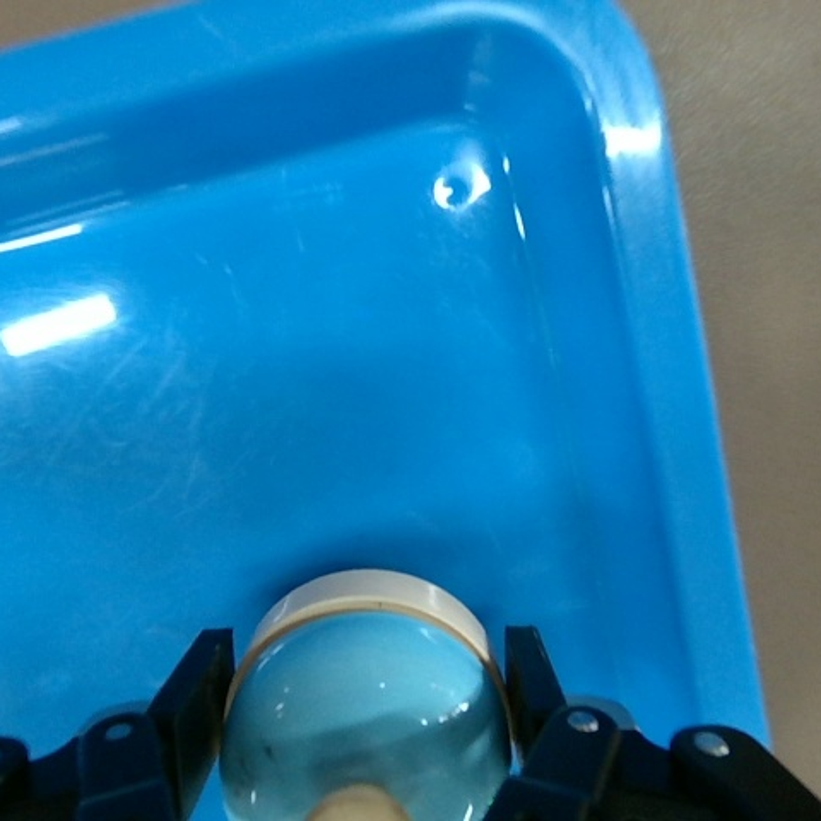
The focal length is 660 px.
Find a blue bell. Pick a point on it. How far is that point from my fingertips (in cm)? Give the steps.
Where the fingertips would meet: at (367, 654), depth ≈ 16.4 cm
Blue bell: at (370, 727), depth ≈ 11.8 cm
Forward = object depth - fingertip depth = 11.8 - 16.4 = -4.6 cm
Right of the fingertips ≈ 0.4 cm
Down from the fingertips ≈ -0.3 cm
Distance = √(forward² + right² + down²) = √((-4.6)² + 0.4² + (-0.3)²) = 4.6 cm
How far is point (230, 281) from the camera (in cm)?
15.5
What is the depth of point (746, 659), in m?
0.146
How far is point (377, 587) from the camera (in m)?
0.142
